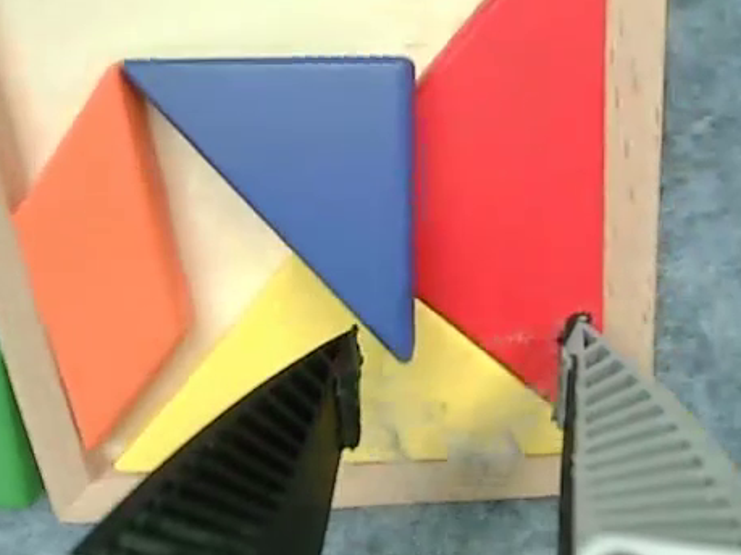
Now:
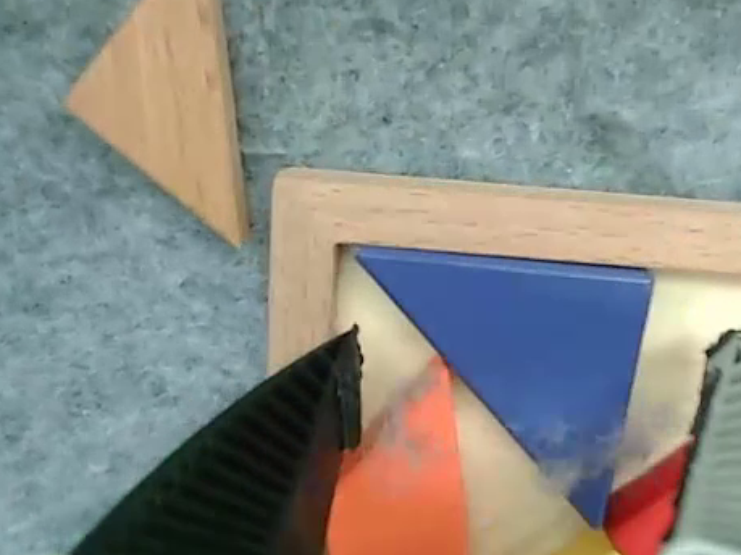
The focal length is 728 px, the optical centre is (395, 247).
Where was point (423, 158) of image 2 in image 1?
out of view
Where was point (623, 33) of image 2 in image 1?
out of view
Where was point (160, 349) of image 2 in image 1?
out of view
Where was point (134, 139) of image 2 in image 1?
out of view
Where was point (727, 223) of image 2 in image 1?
out of view
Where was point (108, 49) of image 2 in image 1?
out of view
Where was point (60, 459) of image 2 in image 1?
out of view
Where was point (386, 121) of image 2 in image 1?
out of view
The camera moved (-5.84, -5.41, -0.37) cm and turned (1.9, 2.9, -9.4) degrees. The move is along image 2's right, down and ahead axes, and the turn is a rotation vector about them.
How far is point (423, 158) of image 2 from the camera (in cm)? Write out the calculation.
Match in image 1: out of view, so can't triangulate
Estimated depth ≈ 11.8 cm
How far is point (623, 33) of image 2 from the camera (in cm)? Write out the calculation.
Match in image 1: out of view, so can't triangulate
Estimated depth ≈ 11.2 cm
